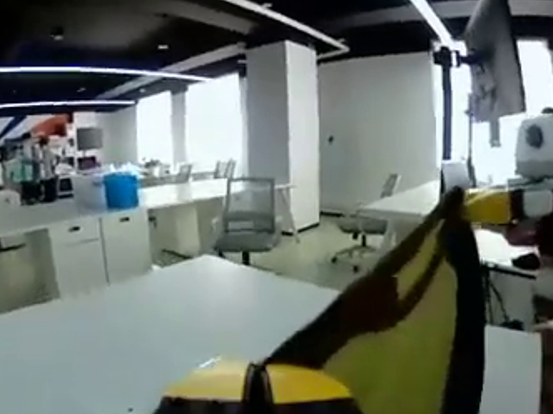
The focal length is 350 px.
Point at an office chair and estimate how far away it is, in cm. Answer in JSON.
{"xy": [246, 217], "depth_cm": 318.4}
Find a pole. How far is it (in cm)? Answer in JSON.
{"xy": [446, 124], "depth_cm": 93.2}
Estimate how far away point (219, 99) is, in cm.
615.2
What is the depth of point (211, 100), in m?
6.25
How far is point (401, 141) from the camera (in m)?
4.83
